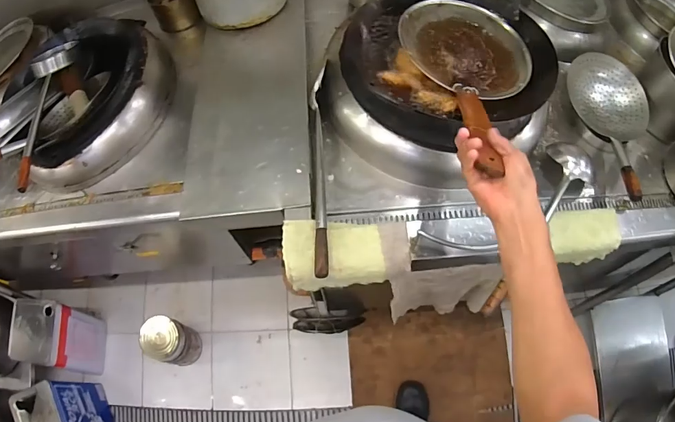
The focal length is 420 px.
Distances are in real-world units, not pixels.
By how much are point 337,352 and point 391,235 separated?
882mm

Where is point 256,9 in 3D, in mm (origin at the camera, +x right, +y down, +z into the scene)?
(-214, -549, 1037)

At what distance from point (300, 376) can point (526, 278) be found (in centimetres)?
126.1

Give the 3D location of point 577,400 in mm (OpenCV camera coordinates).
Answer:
(258, 196, 363)

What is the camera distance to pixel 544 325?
0.404 m

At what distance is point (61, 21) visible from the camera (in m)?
1.082

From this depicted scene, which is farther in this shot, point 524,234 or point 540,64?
point 540,64

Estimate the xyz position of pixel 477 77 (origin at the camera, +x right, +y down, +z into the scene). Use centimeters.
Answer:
(29.9, -29.0, 84.0)

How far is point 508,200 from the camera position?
466 mm

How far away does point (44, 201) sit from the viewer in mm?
995

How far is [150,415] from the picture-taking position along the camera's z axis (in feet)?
4.858

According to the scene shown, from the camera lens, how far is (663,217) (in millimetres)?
799

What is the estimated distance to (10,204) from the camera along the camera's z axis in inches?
40.08

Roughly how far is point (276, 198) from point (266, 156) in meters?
0.117

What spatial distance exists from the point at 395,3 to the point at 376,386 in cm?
125.5

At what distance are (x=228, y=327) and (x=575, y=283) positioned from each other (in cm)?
142.5

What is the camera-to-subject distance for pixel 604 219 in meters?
0.791

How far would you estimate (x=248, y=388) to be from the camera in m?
1.517

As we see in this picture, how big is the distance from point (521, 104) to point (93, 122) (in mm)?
980

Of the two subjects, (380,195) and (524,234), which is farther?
(380,195)
